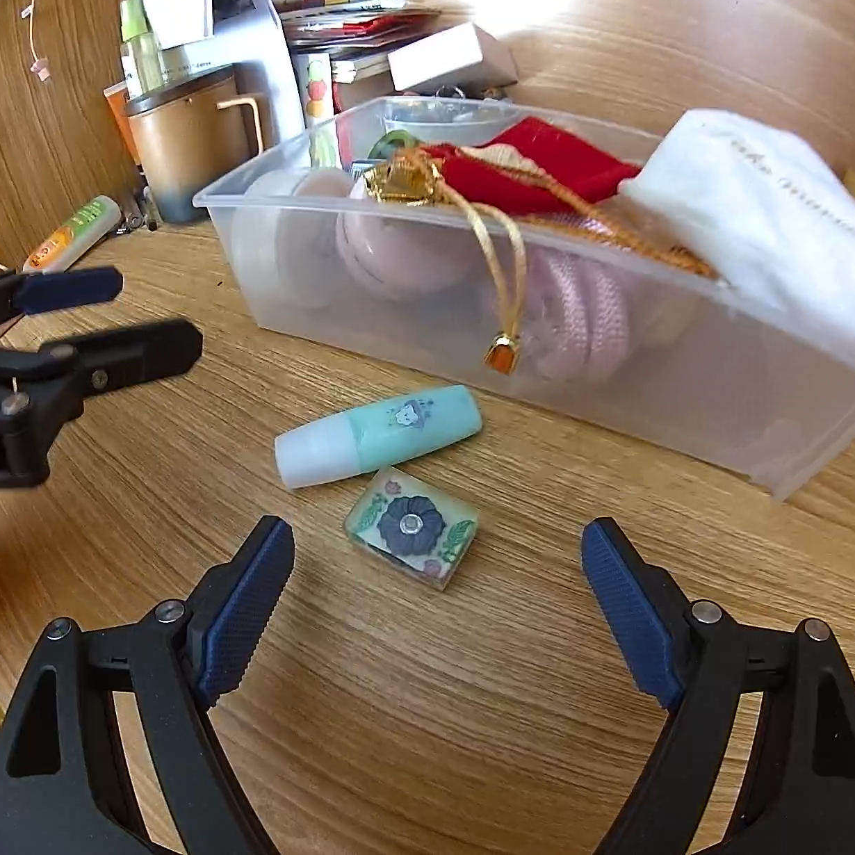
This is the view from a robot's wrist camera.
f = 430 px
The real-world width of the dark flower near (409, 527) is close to 0.7 inches.
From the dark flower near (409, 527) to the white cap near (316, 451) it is 1.6 inches.
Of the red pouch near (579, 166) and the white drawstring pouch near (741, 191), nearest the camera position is the white drawstring pouch.
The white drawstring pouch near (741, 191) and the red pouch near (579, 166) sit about 2.2 inches from each other.
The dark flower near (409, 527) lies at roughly 4.8 inches from the camera.
